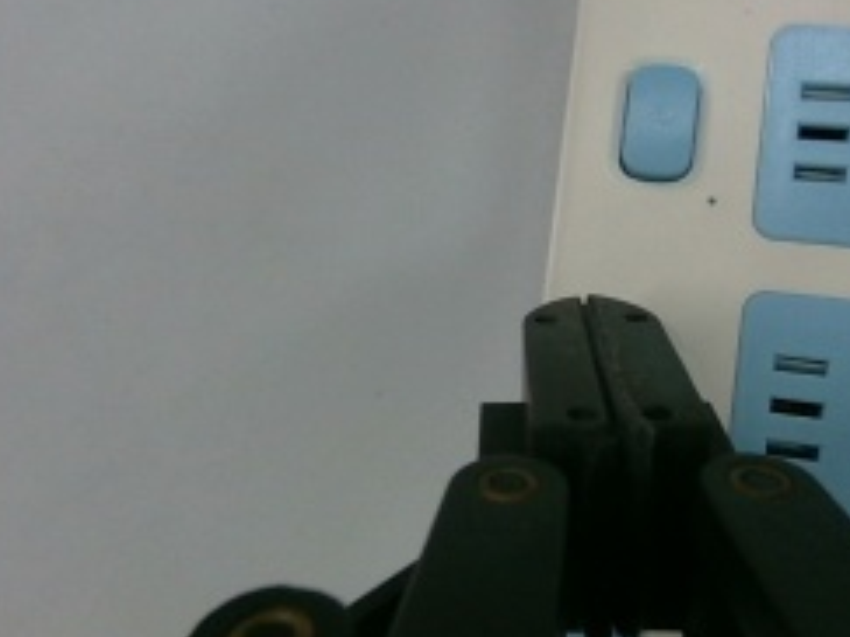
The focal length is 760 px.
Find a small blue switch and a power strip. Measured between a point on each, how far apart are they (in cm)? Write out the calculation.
Small blue switch: at (662, 106), depth ≈ 12.0 cm
Power strip: at (799, 141), depth ≈ 11.7 cm
Gap in the image plane ≈ 2.1 cm
Depth gap = 12.0 − 11.7 = 0.3 cm
Straight-line distance = √(gap in the image plane² + depth gap²) = √(2.1² + 0.3²) = 2.1 cm
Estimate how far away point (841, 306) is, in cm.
11.3
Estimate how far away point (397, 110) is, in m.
0.164
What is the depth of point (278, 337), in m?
0.164
